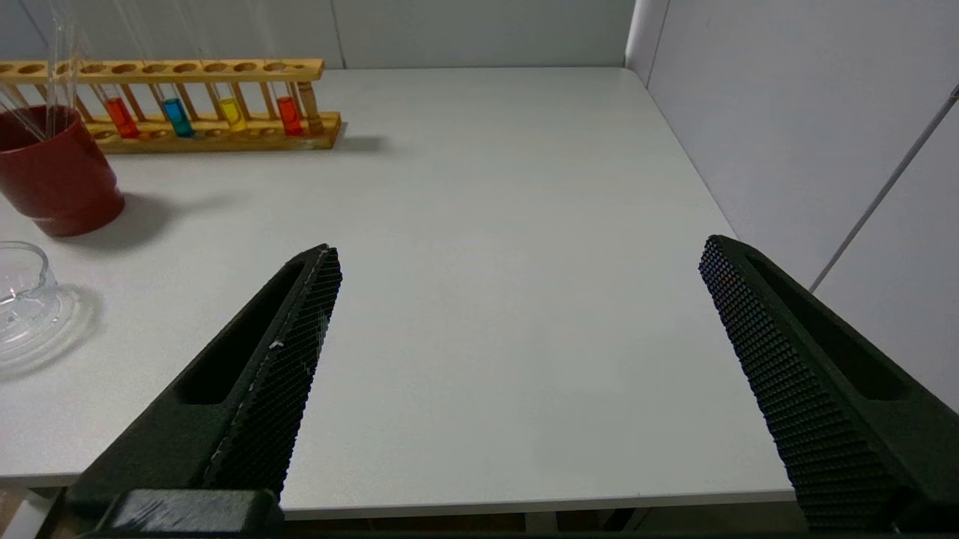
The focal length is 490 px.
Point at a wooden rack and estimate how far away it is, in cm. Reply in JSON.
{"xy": [294, 73], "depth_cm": 47.7}
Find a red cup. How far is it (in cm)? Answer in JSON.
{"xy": [58, 178], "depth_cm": 39.5}
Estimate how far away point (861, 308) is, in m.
0.300
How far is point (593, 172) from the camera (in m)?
0.509
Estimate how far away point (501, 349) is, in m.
0.345
